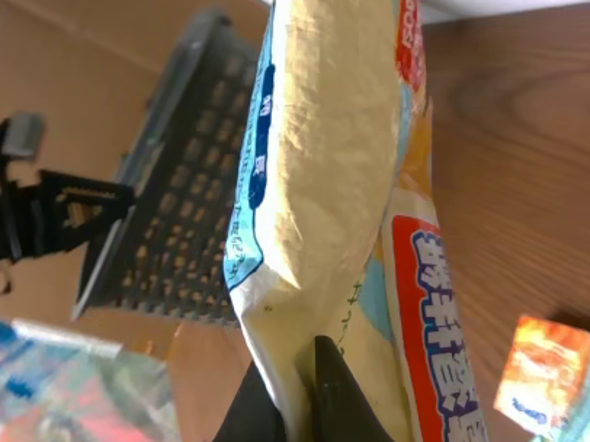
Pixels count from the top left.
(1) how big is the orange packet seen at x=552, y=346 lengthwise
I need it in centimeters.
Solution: 7.4 cm
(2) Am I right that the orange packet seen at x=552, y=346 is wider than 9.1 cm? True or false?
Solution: false
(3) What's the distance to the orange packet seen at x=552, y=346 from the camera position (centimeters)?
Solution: 32.0 cm
